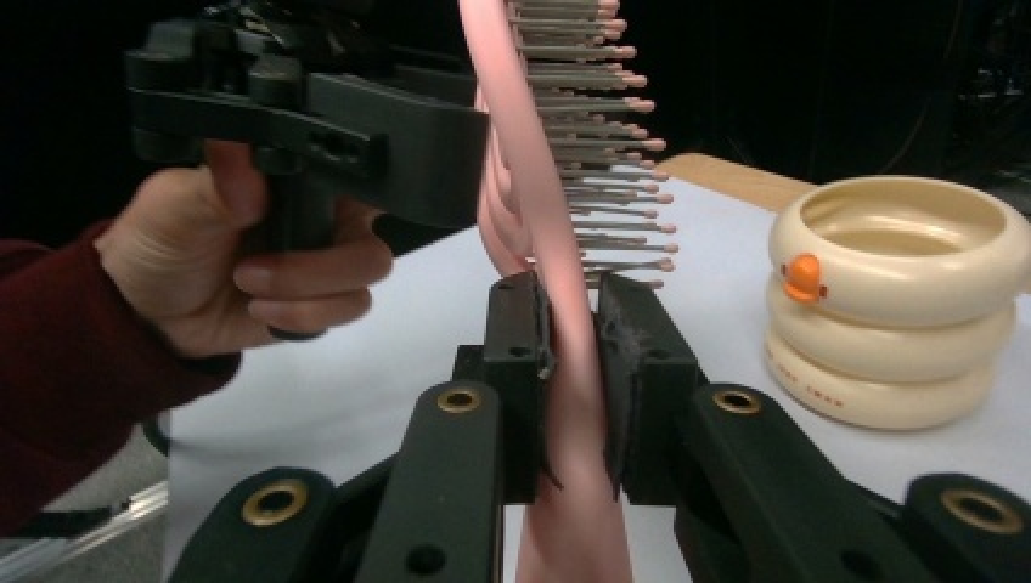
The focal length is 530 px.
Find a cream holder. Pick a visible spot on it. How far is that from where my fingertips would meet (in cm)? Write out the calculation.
Where the fingertips would meet: pixel (555, 331), depth ≈ 11.2 cm
Cream holder: pixel (903, 319), depth ≈ 22.2 cm
Ahead = object depth - fingertip depth = 22.2 - 11.2 = 11.0 cm
Right of the fingertips ≈ 15.6 cm
Down from the fingertips ≈ 0.3 cm
Straight-line distance = √(ahead² + right² + down²) = √(11.0² + 15.6² + 0.3²) = 19.1 cm
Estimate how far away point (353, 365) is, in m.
0.402
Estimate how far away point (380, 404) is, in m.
0.359
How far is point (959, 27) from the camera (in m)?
1.124
